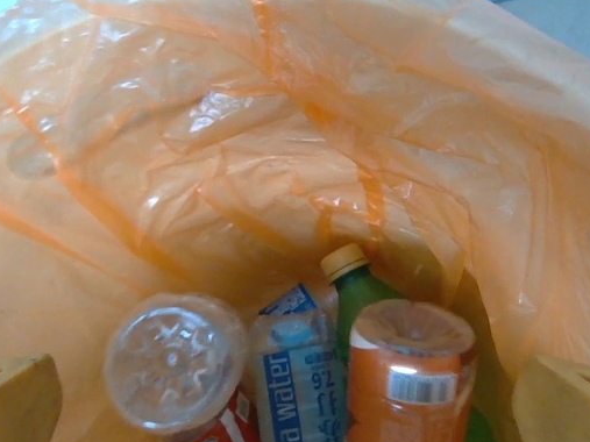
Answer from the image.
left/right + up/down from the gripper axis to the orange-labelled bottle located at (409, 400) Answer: Right 0.053 m, down 0.091 m.
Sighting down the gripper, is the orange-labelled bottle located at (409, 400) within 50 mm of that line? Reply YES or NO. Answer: NO.
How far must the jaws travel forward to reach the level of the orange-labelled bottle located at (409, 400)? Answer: 0.073 m.
